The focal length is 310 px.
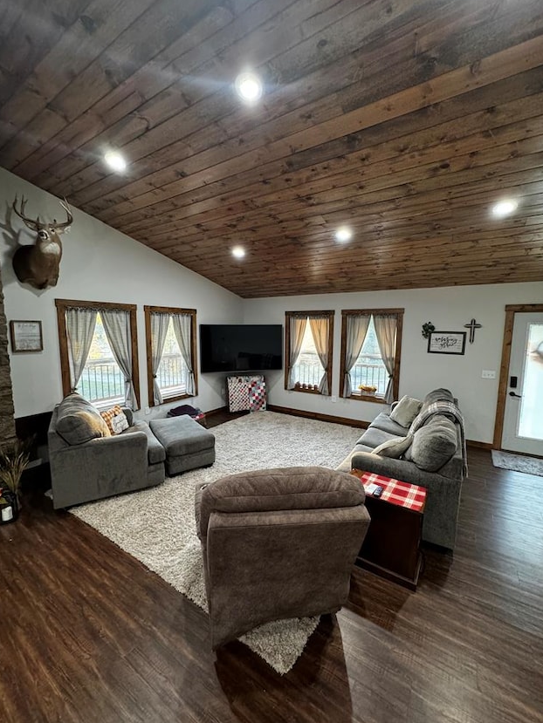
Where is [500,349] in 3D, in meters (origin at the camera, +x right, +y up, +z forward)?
(3.40, 0.18, 4.52)

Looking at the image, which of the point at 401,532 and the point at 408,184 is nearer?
the point at 401,532

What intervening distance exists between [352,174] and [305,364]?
4209mm

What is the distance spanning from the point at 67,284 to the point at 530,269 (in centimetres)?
597

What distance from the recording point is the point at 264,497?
5.12 feet

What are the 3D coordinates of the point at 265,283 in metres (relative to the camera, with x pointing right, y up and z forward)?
(-0.11, 1.48, 5.82)

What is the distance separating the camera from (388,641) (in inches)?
71.1

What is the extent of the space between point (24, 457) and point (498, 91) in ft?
17.4

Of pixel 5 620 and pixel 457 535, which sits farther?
pixel 457 535

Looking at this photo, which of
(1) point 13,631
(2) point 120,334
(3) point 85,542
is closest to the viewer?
(1) point 13,631

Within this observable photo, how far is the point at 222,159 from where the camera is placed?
2653 mm

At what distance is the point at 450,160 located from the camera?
2.34 m

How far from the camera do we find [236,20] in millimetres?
1568

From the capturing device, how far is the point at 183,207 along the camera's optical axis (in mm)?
3553

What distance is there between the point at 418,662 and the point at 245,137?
3.63 m

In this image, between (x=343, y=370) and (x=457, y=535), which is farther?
(x=343, y=370)

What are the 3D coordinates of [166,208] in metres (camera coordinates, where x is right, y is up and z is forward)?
(-1.25, 1.82, 3.65)

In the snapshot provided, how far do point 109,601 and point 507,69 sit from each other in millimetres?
4011

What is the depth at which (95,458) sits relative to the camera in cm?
313

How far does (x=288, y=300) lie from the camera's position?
21.0 ft

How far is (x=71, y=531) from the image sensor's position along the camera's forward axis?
2745 millimetres

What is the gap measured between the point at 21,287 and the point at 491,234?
5.31m

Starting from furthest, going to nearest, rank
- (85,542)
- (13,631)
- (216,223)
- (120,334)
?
1. (120,334)
2. (216,223)
3. (85,542)
4. (13,631)
